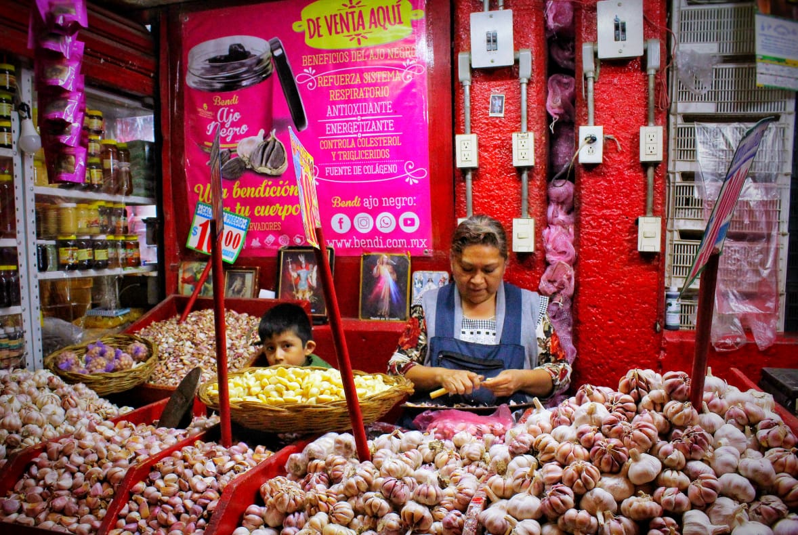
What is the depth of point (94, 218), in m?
2.982
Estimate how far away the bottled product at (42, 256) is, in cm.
266.6
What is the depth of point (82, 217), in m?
2.904
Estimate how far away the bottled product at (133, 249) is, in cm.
329.1
